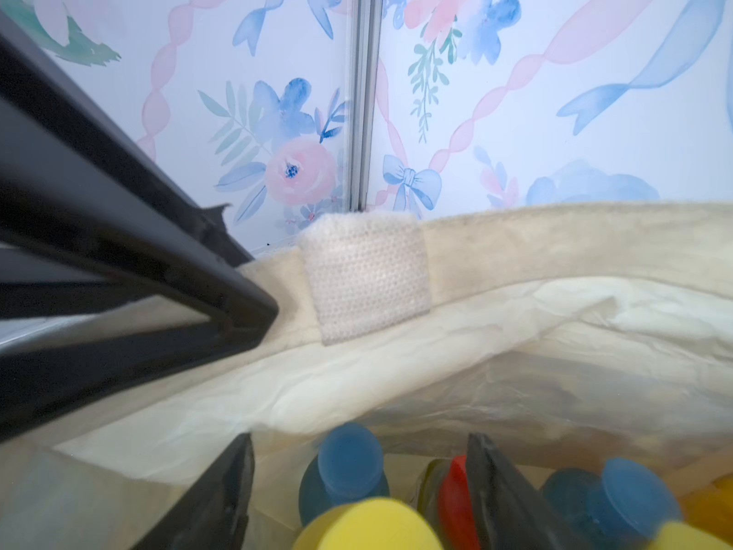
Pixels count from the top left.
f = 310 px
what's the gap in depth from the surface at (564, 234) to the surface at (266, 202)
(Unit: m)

0.459m.

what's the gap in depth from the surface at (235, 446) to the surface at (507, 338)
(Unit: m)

0.038m.

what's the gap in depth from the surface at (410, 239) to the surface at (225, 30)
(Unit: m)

0.301m.

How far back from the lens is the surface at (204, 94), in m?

0.417m.

